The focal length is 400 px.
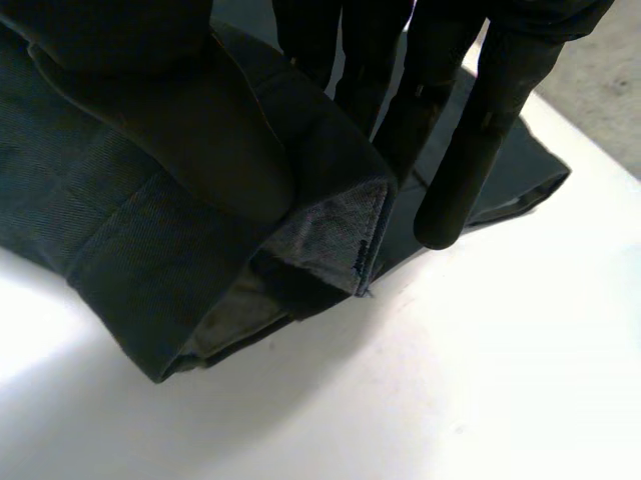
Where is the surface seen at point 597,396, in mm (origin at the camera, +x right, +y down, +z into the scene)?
(161, 92, 224)

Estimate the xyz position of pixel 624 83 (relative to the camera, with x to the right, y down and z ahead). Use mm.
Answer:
(433, -216, 550)

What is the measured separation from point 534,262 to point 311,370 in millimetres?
206

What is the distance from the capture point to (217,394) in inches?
5.53

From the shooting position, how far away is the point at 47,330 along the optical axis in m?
0.131

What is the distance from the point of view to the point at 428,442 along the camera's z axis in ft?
0.532

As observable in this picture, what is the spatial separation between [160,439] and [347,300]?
0.097 meters

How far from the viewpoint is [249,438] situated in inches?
5.36

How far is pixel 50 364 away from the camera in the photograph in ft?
0.414

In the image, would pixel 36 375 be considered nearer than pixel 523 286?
Yes

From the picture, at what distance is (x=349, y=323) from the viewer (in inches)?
7.16

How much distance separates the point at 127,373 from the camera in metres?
0.133

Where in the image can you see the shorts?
(121,249)

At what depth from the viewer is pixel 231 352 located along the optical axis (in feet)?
0.486

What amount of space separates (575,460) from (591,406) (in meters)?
0.041

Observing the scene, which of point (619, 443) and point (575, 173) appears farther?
point (575, 173)

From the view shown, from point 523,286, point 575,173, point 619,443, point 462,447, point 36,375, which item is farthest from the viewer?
point 575,173
